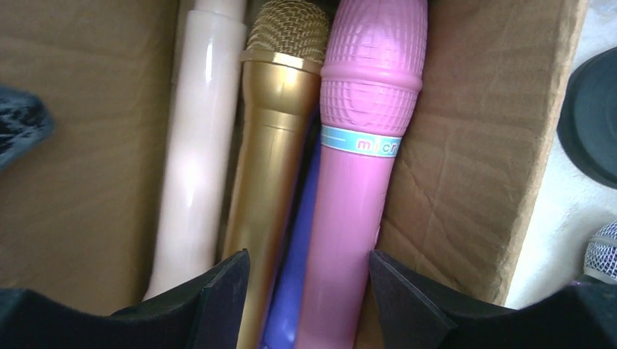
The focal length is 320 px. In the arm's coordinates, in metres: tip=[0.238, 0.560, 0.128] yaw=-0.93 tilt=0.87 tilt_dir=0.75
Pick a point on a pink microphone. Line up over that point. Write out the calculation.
Pink microphone: at (356, 182)
Where the gripper would land: (309, 255)
Offset right in the image ≈ 0.022 m
Offset up in the image ≈ 0.033 m
Image right, in the arm's axes = (cos(yaw), sin(yaw)) = (cos(-0.93), sin(-0.93)) = (0.598, -0.802)
Image up, in the arm's axes = (-sin(yaw), cos(yaw)) = (0.802, 0.598)
Move = offset right × image right + offset up × image up = 0.022 × (0.598, -0.802) + 0.033 × (0.802, 0.598) = (0.040, 0.002) m
New position = tip + move = (0.238, 0.560) + (0.040, 0.002) = (0.278, 0.562) m
Length of the move = √(0.040² + 0.002²) = 0.040 m
Already lined up (within 0.02 m)? 0.040 ≥ 0.02, so no
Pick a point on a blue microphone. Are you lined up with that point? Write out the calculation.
Blue microphone: at (289, 298)
Where the gripper would land: (309, 255)
Offset right in the image ≈ -0.013 m
Offset up in the image ≈ -0.024 m
Image right, in the arm's axes = (cos(yaw), sin(yaw)) = (cos(-0.93), sin(-0.93)) = (0.598, -0.802)
Image up, in the arm's axes = (-sin(yaw), cos(yaw)) = (0.802, 0.598)
Move = offset right × image right + offset up × image up = -0.013 × (0.598, -0.802) + (-0.024) × (0.802, 0.598) = (-0.027, -0.004) m
New position = tip + move = (0.238, 0.560) + (-0.027, -0.004) = (0.211, 0.556) m
Length of the move = √((-0.027)² + (-0.004)²) = 0.027 m
Lined up (within 0.02 m)? 0.027 ≥ 0.02, so no
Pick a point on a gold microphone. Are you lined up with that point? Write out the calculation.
Gold microphone: at (265, 145)
Where the gripper would land: (309, 255)
Offset right in the image ≈ -0.020 m
Offset up in the image ≈ 0.052 m
Image right, in the arm's axes = (cos(yaw), sin(yaw)) = (cos(-0.93), sin(-0.93)) = (0.598, -0.802)
Image up, in the arm's axes = (-sin(yaw), cos(yaw)) = (0.802, 0.598)
Move = offset right × image right + offset up × image up = -0.020 × (0.598, -0.802) + 0.052 × (0.802, 0.598) = (0.030, 0.047) m
New position = tip + move = (0.238, 0.560) + (0.030, 0.047) = (0.268, 0.607) m
Length of the move = √(0.030² + 0.047²) = 0.056 m
Lined up (within 0.02 m)? 0.056 ≥ 0.02, so no
